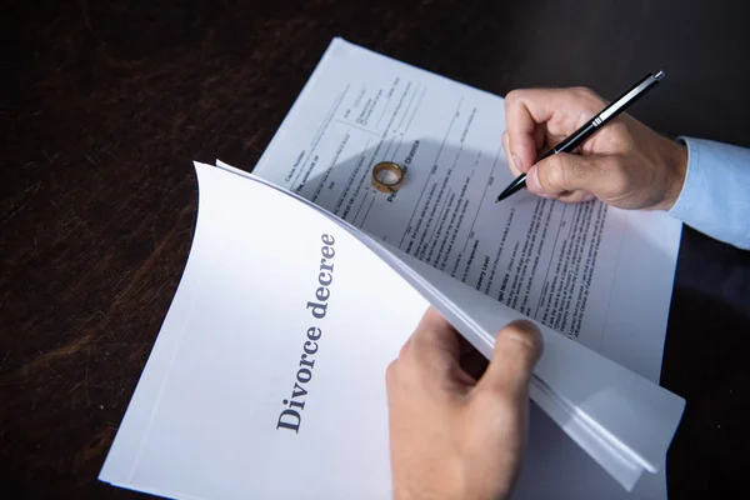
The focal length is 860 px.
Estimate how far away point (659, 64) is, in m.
0.650
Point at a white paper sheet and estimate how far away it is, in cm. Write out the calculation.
Position in the image: (255, 360)
Edges: (165, 323), (656, 484)
Apparent size = sqrt((656 - 165)^2 + (484 - 323)^2) = 517 px
Actual size ≈ 29.0 cm
Distance from the camera = focal length * actual size / apparent size = 860 * 29.0 / 517 = 48.2 cm
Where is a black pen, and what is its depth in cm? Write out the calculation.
Position in the image: (590, 128)
Edges: (495, 200), (663, 71)
Apparent size = sqrt((663 - 495)^2 + (200 - 71)^2) = 212 px
Actual size ≈ 12.8 cm
Distance from the camera = focal length * actual size / apparent size = 860 * 12.8 / 212 = 51.9 cm
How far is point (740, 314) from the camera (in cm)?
53.5
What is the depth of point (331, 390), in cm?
48.4
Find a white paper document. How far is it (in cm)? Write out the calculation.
Position in the image: (463, 211)
Edges: (298, 99), (665, 324)
Apparent size = sqrt((665 - 298)^2 + (324 - 99)^2) = 430 px
Actual size ≈ 27.9 cm
Distance from the camera = focal length * actual size / apparent size = 860 * 27.9 / 430 = 55.8 cm
